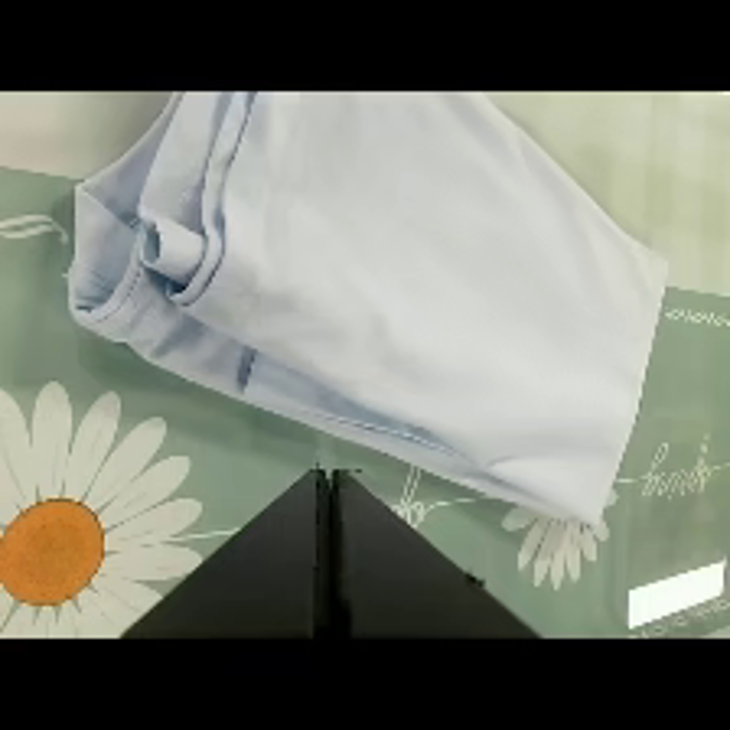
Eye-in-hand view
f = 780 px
1. depth of the surface at <294, 265>
In centimetres, please. Leave out the unit.
33.0
2. Has the surface at <676, 493> got more than 30 cm of space between it and the camera?
Yep
3. Report the depth value at the surface at <382, 402>. In centimetres, please. Leave out the unit.
36.1
4. How far into the scene is the surface at <467, 529>, counting from the camera, in centimetres? Leave out the unit.
42.0
